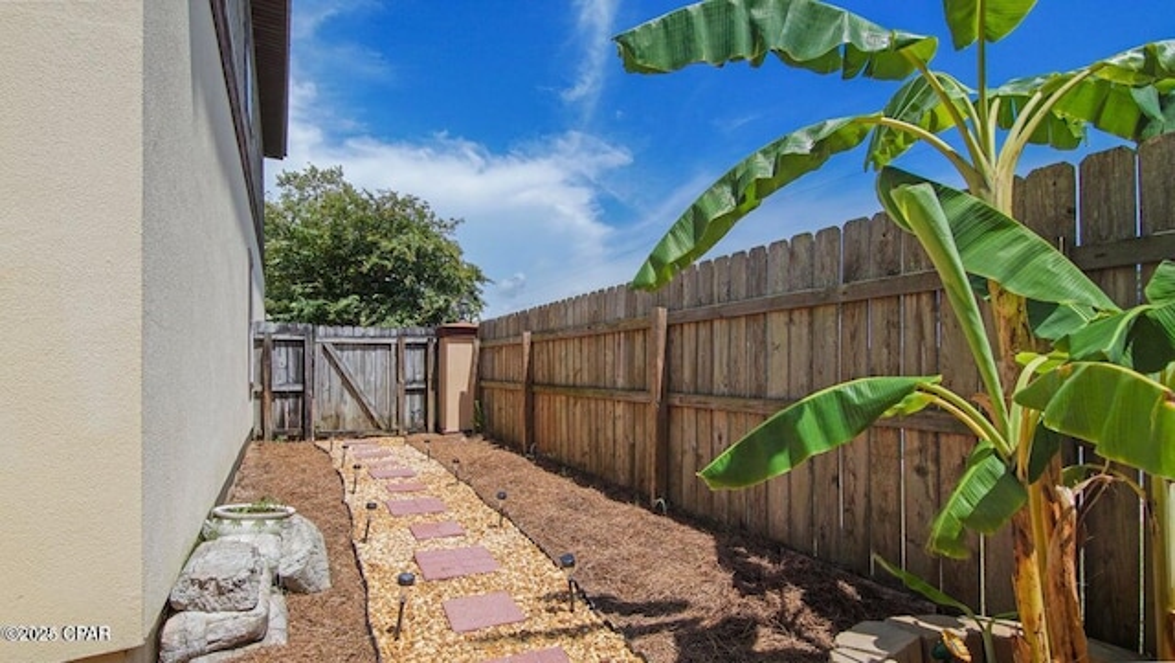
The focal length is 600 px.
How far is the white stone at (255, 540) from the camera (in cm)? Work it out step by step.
Opposite edges: (218, 537), (277, 573)
Physical size ≈ 41.0 cm
Apparent size = √((277 - 218)² + (573 - 537)²) = 69 px
Depth = focal length × physical size / apparent size = 600 × 41.0 / 69 = 356.5 cm
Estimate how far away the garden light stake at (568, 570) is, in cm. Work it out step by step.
Opposite edges: (571, 552), (571, 612)
Physical size ≈ 38.6 cm
Apparent size = 612 - 552 = 60 px
Depth = focal length × physical size / apparent size = 600 × 38.6 / 60 = 386.0 cm
